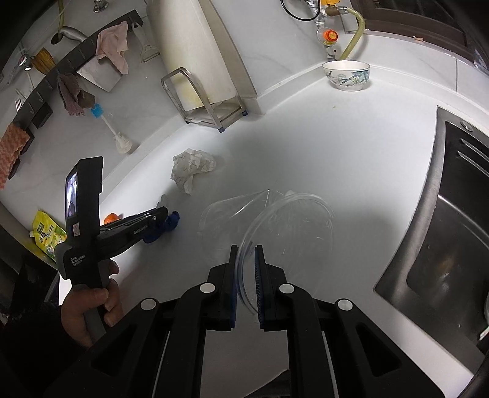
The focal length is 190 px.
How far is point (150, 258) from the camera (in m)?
0.236
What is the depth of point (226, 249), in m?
0.196
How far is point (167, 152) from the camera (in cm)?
42.9
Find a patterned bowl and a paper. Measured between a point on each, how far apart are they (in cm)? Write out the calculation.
Patterned bowl: at (348, 75), depth ≈ 26.8 cm
Paper: at (191, 162), depth ≈ 27.6 cm
Offset across the image ≈ 35.6 cm
Depth offset = 27.6 - 26.8 = 0.8 cm
Straight-line distance = √(offset across the image² + depth offset²) = √(35.6² + 0.8²) = 35.6 cm
